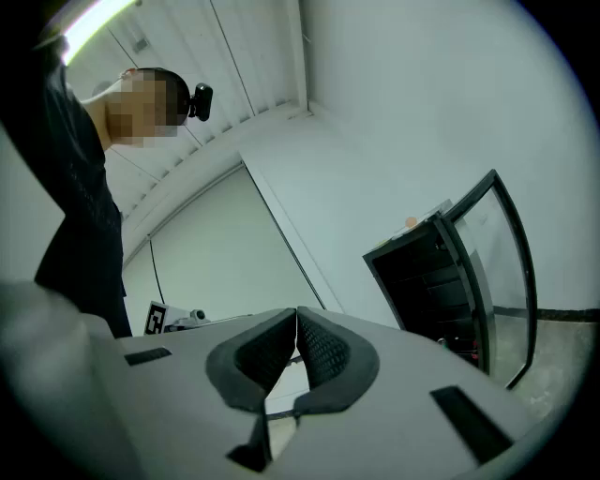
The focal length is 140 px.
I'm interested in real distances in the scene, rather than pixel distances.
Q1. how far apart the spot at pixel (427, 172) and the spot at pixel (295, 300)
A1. approx. 143 cm

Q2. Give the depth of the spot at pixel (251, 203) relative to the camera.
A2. approx. 142 cm

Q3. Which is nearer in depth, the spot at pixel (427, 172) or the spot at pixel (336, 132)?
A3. the spot at pixel (427, 172)

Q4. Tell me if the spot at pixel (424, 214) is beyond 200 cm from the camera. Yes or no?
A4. no

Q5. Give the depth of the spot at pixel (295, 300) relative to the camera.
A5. approx. 118 cm

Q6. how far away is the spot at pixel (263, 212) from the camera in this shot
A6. approx. 138 cm

